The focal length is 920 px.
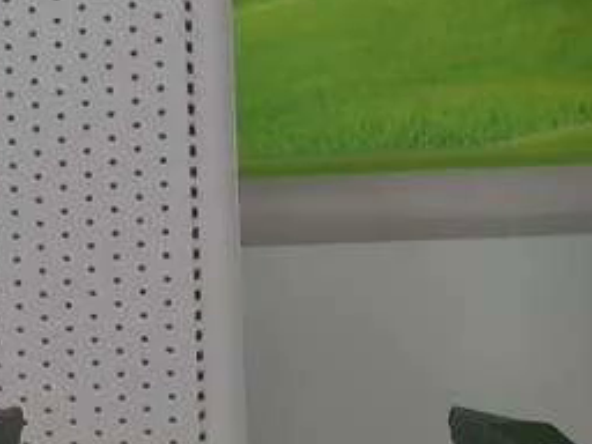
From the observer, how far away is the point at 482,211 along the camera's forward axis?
3.763ft

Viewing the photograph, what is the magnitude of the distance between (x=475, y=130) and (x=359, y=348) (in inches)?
11.88

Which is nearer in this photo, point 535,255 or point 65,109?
point 65,109

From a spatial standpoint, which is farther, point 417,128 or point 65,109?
point 417,128

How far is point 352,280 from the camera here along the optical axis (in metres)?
1.145

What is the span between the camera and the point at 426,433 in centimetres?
116.2

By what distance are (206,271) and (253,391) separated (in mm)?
554

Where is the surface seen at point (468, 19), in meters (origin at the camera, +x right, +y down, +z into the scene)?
(0.205, -0.245, 1.131)

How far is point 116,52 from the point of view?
59.7cm

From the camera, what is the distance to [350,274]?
1.144 m

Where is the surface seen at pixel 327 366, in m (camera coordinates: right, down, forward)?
(0.036, 0.181, 1.150)

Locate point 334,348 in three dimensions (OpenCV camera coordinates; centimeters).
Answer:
(4.4, 15.7, 114.9)

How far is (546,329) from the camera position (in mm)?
1160

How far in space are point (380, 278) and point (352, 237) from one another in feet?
0.203

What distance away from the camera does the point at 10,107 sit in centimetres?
59.5

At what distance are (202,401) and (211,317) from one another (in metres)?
0.057

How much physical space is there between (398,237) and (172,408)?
0.579 metres

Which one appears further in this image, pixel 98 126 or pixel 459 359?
pixel 459 359

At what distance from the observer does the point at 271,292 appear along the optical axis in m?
1.141

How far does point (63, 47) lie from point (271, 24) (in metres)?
0.553

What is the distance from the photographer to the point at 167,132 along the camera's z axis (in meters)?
0.603
